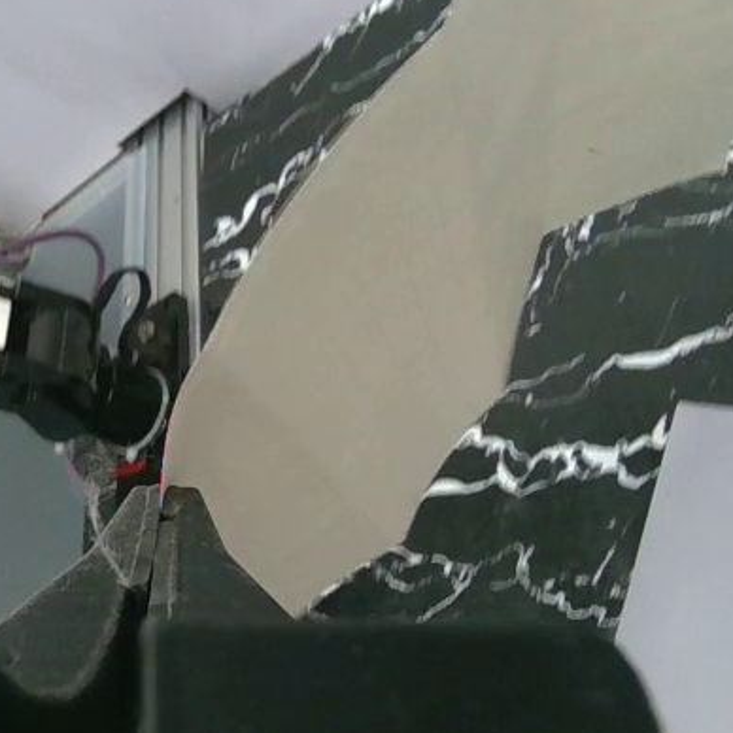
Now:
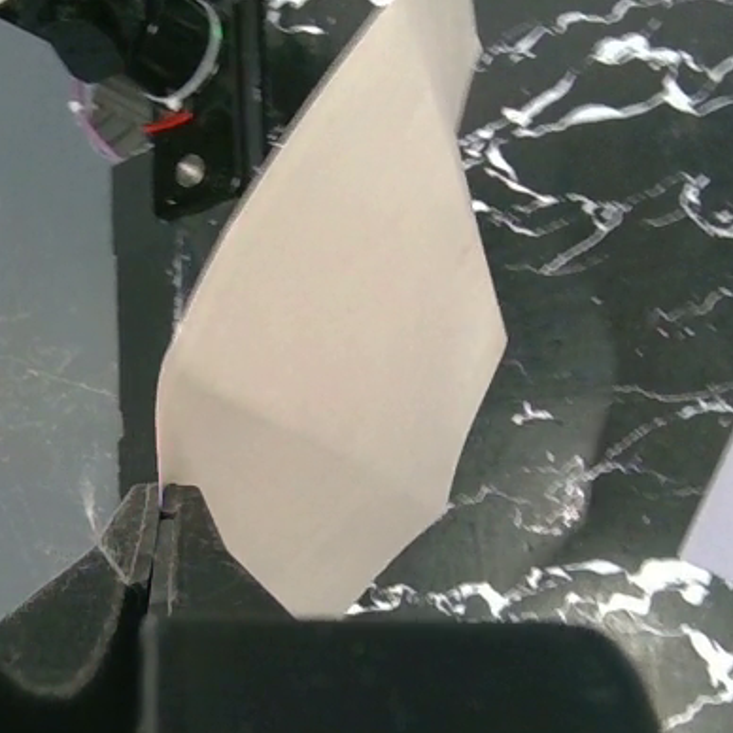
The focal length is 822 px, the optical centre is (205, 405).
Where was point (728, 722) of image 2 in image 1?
out of view
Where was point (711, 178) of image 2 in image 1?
[536, 543]
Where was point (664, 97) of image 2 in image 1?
[496, 472]
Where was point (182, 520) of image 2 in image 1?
on the gripper
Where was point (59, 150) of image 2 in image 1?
[47, 479]
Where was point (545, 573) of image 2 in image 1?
out of view
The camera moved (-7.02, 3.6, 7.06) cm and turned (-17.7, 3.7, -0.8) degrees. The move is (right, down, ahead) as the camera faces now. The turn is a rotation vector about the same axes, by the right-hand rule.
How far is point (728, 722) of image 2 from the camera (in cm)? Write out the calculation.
In image 1: out of view, so can't triangulate
Estimated depth ≈ 29.5 cm
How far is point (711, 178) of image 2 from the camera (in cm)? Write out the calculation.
In image 1: (536, 543)
Lens distortion: small
With the camera's turn undone = (536, 543) rotated by (17.7, -3.7, 0.8) degrees = (474, 291)
Disparity in x = 474 - 711 = -237 px
Pixels from centre = 474 - 205 = 269 px
Depth = (focal length * move right - pixels from centre * move ahead) / disparity = (822 * (-7.02) - 269 * 7.06) / (-237) = (-5770.44 - 1899.14) / (-237) = -7669.58 / (-237) = 32.4 cm
